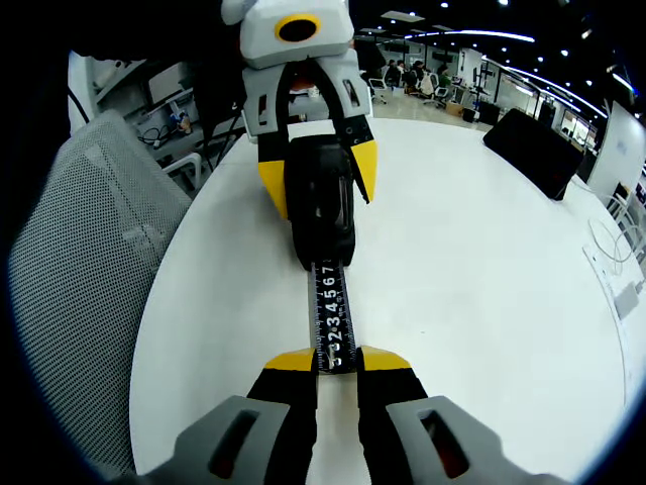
Q1. how wide would u say the tape measure located at (333,322) is
(Unit: centimetres)
A1. My estimate is 2.3 cm.

Q2. How far into the scene is the tape measure located at (333,322), counting from the camera in centimetres?
A2. Close to 12.7 cm.

